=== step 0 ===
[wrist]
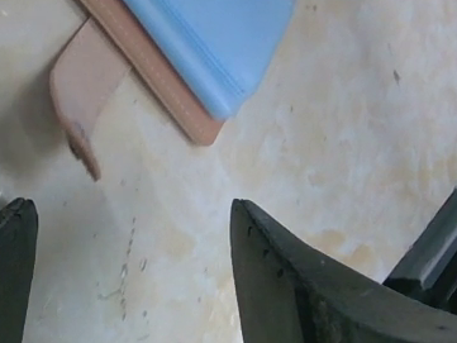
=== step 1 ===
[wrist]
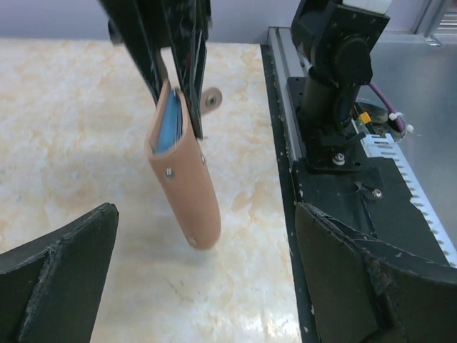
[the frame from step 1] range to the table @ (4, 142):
35.9 cm
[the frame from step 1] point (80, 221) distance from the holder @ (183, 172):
7.3 cm
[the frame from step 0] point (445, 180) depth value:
34.7 cm
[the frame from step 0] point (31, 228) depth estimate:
13.5 cm
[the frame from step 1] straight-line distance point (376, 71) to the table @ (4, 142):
55.8 cm
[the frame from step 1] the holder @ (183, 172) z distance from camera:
17.6 cm
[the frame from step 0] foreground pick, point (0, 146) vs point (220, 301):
Point (0, 146)
